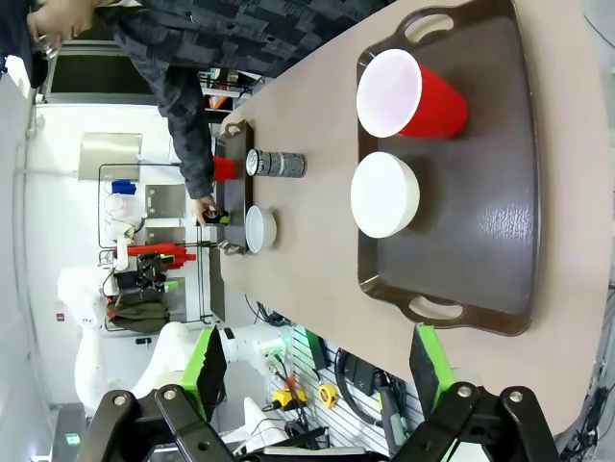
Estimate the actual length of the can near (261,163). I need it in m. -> 0.121 metres.
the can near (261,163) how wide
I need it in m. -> 0.048 metres.
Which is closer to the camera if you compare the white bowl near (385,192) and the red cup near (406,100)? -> The red cup.
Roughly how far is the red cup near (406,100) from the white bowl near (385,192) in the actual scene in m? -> 0.128 metres.
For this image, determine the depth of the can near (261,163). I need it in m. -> 0.652 metres.
